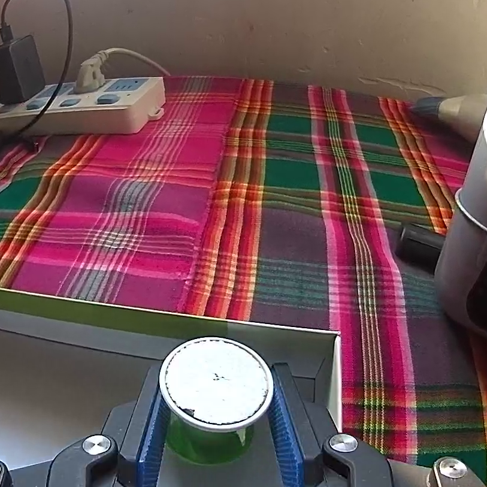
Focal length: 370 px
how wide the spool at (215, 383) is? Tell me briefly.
About 30mm across.
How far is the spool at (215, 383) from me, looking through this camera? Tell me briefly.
104mm.
